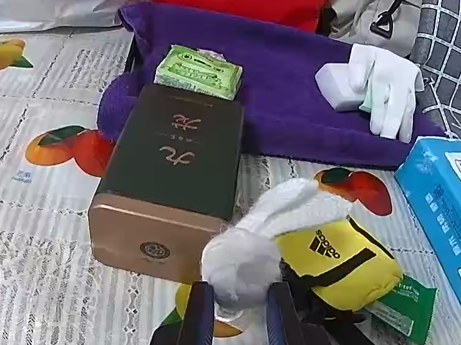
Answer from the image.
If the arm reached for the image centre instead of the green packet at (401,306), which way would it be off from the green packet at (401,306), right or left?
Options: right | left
left

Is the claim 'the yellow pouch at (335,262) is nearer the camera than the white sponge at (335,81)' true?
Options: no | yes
yes

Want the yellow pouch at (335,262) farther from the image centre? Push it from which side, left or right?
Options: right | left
left

